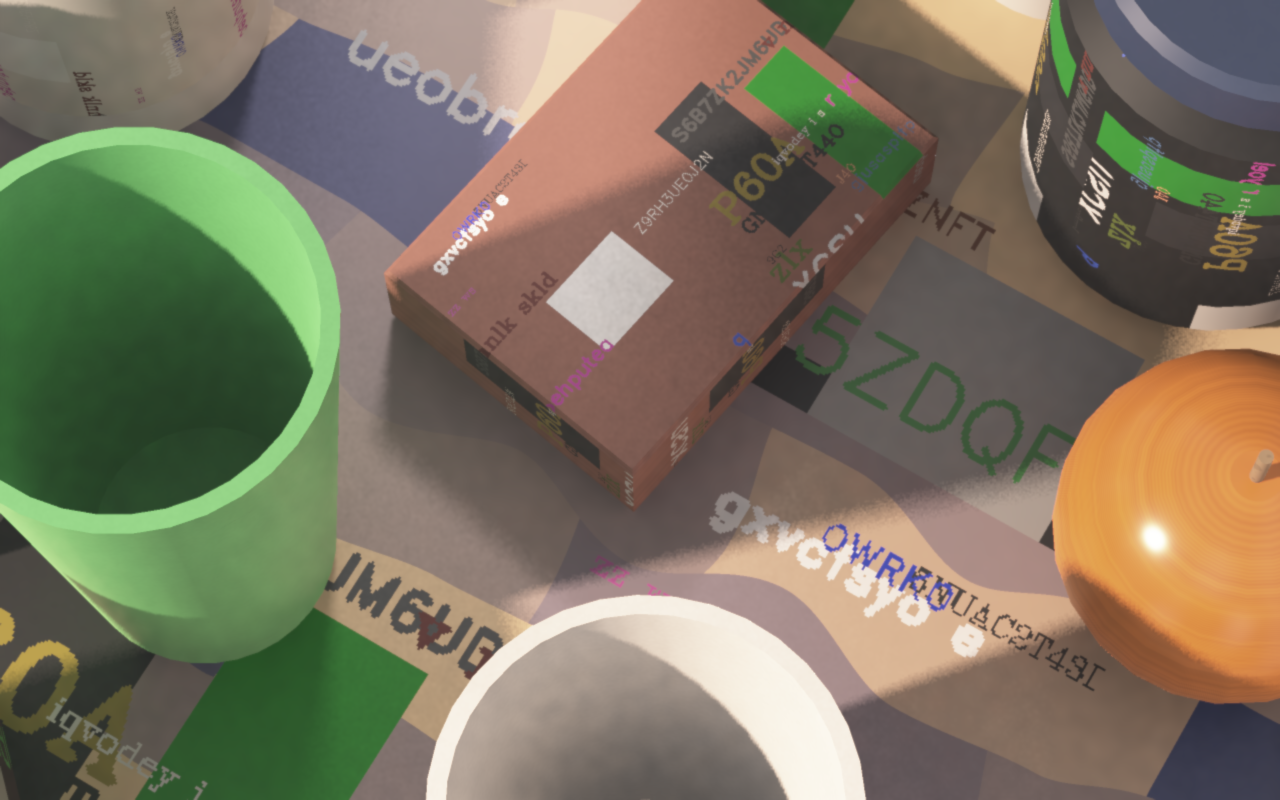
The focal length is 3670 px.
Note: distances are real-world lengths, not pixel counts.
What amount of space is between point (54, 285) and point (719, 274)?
0.406 feet

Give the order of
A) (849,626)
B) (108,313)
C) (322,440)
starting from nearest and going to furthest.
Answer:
(322,440) → (108,313) → (849,626)

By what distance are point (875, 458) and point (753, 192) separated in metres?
0.053

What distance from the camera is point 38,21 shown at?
0.636m

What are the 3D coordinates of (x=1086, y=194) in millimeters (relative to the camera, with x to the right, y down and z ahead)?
(78, -36, 641)

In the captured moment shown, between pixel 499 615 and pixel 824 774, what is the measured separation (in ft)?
0.343

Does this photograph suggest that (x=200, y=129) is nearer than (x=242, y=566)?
No

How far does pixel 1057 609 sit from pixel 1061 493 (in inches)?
1.40

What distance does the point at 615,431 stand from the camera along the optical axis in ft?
2.121

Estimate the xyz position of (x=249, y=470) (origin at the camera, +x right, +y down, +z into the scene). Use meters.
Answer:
(-0.059, 0.011, 0.551)

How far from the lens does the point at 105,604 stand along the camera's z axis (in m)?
0.615

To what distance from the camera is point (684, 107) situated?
26.25 inches

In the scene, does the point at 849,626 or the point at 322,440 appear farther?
the point at 849,626

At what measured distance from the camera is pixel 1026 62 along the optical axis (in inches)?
27.31

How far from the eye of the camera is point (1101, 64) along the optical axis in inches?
23.65

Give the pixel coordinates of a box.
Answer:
(660, 232)

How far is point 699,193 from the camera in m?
0.661

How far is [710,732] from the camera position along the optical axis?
60.7 cm
